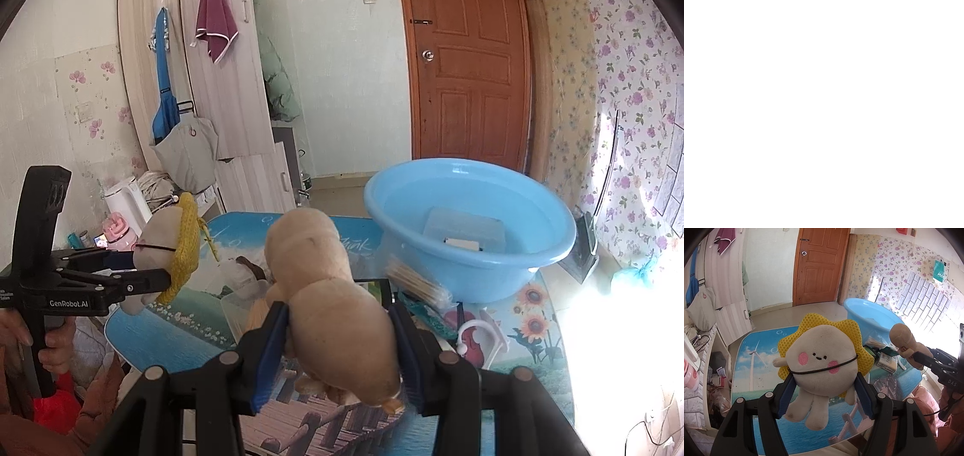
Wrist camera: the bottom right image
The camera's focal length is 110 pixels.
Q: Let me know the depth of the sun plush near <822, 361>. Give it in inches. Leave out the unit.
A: 3.8
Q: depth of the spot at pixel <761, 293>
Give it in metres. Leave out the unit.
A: 1.188
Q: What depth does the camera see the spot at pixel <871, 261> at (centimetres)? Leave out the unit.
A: 114.4
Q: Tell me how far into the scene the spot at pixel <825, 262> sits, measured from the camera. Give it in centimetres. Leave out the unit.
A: 134.9
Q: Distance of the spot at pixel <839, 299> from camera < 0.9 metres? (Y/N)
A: N.
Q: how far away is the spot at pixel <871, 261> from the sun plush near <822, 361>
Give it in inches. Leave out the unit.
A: 71.0
